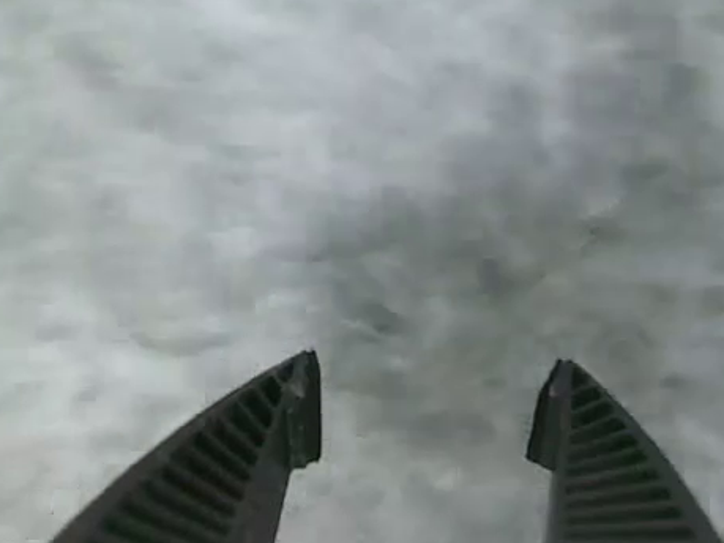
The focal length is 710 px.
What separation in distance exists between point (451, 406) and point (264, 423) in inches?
1.52

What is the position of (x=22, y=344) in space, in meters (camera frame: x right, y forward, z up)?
(-0.064, 0.137, -0.014)

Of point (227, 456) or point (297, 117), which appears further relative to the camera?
point (297, 117)

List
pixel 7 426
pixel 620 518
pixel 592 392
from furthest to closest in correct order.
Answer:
pixel 7 426 > pixel 592 392 > pixel 620 518

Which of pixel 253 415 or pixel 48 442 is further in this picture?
pixel 48 442

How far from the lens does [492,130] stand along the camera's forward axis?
128 millimetres

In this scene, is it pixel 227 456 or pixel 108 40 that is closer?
pixel 227 456

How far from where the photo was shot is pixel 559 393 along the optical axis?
11.5cm

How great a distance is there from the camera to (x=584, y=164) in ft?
0.419

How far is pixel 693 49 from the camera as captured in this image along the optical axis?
0.125m

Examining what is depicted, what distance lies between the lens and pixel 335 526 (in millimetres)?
137

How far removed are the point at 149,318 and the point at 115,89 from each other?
0.140 feet

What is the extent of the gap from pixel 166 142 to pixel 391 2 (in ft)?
0.159

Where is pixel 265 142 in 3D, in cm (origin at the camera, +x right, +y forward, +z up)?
(-1.8, 13.1, 2.4)

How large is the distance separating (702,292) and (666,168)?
24mm

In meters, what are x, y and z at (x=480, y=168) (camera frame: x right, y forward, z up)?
(0.022, 0.129, 0.019)

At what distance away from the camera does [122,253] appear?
13.4 cm

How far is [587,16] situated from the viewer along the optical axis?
125mm

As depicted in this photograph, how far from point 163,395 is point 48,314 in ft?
0.087

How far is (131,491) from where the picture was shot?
9.1 centimetres

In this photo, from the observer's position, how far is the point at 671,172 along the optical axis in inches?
5.00

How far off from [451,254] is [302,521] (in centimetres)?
5.8

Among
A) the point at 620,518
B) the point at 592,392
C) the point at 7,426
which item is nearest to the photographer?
the point at 620,518
